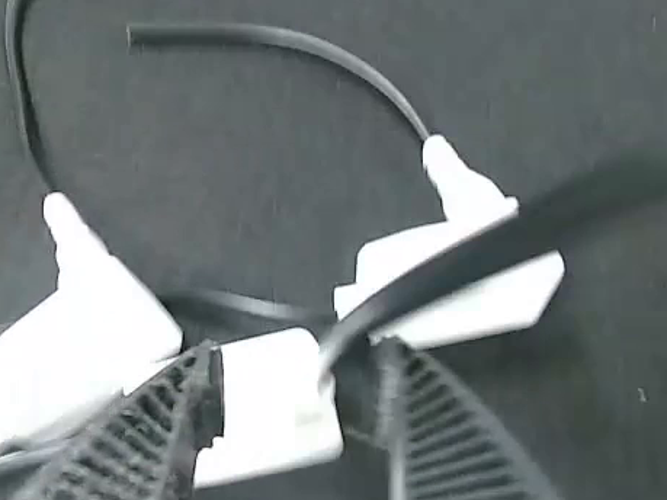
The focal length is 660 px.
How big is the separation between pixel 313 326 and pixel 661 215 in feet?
0.36

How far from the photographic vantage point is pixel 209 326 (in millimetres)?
188

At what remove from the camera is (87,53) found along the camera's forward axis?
23.2cm

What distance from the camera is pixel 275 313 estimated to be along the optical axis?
0.19 m

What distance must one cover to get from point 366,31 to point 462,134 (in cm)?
5.3

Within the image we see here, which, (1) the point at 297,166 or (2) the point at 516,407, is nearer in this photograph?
(2) the point at 516,407

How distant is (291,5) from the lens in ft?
0.79

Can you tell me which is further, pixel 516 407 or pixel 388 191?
pixel 388 191

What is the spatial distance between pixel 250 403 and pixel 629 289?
0.370 ft

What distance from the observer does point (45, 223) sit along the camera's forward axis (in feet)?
0.67

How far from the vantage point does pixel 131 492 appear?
0.09 m

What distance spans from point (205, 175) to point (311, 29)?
0.222 feet

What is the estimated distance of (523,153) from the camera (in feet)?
0.70

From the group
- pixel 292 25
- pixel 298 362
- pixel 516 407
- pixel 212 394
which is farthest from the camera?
pixel 292 25

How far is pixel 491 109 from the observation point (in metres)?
0.22

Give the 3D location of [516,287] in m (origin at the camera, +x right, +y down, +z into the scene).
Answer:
(0.047, 0.010, 0.173)

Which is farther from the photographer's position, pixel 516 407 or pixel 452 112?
pixel 452 112

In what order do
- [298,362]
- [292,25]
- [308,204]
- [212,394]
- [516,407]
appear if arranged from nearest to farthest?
[212,394] < [298,362] < [516,407] < [308,204] < [292,25]

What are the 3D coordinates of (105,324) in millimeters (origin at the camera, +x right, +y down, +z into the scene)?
(-56, 18, 159)

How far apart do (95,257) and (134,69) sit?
0.09 m

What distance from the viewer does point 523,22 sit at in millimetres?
236

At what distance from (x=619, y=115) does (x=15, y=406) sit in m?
0.20

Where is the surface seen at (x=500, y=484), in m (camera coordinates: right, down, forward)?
(0.023, 0.033, 0.093)
